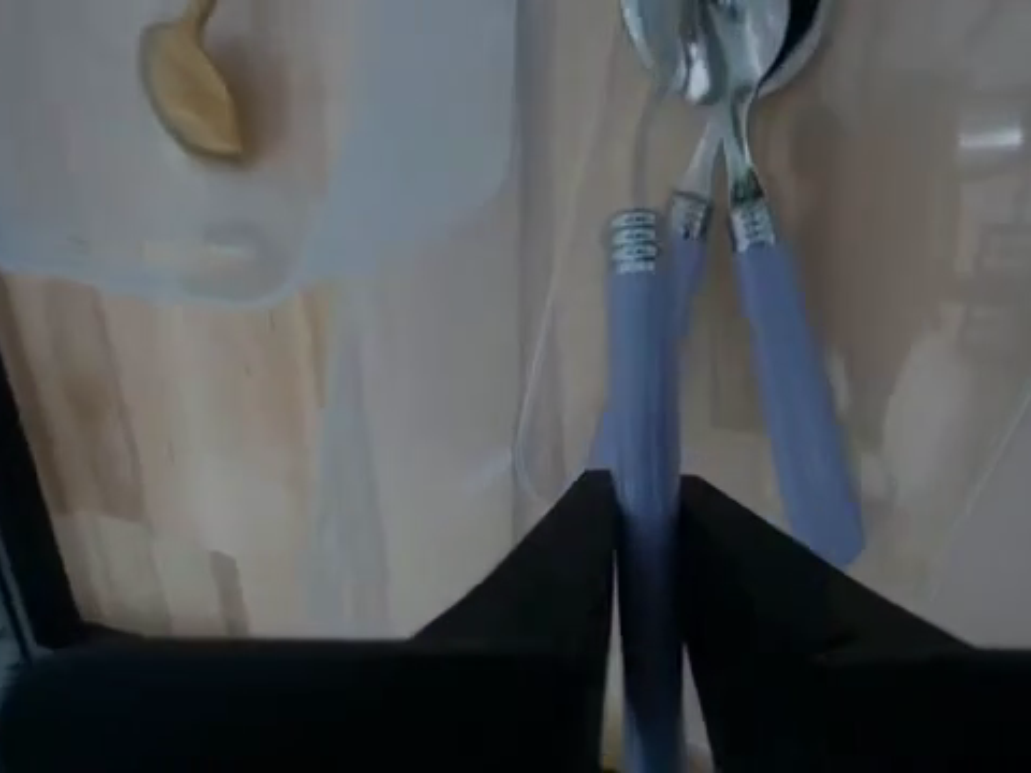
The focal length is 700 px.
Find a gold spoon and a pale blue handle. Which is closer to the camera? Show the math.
Gold spoon: pixel (183, 78), depth ≈ 19.8 cm
Pale blue handle: pixel (823, 514), depth ≈ 16.2 cm
Comparison: 16.2 < 19.8
Closer: pale blue handle
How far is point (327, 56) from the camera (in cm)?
18.5
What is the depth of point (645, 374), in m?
0.090
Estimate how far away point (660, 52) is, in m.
0.149
